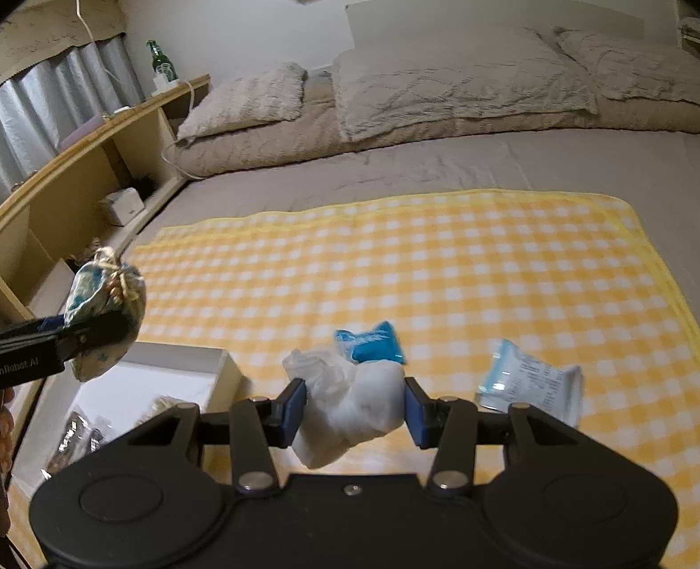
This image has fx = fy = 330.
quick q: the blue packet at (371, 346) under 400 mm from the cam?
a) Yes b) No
a)
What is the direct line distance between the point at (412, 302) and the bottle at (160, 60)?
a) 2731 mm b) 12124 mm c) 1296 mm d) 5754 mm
c)
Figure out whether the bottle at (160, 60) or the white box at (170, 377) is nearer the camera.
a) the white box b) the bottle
a)
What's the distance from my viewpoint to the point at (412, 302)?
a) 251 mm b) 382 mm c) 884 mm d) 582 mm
b)
